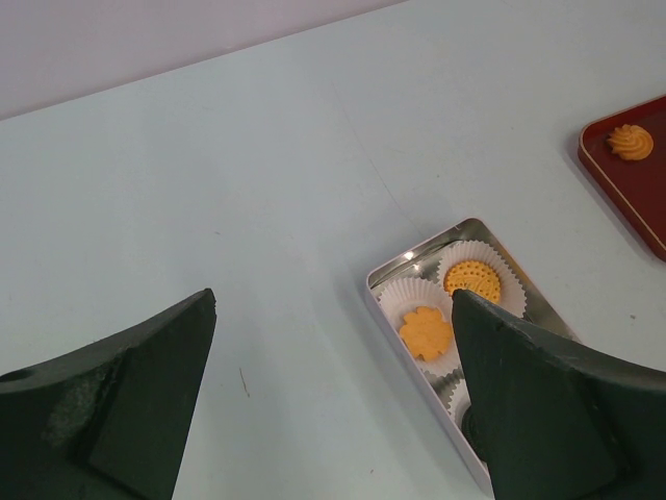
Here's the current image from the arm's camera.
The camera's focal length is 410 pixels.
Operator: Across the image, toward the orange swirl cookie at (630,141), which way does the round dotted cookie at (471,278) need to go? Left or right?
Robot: Right
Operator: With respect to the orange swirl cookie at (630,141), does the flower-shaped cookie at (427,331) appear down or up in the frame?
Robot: Down
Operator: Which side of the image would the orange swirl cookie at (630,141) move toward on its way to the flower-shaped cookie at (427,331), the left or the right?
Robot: Left
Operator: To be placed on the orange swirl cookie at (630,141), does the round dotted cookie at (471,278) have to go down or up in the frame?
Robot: Up
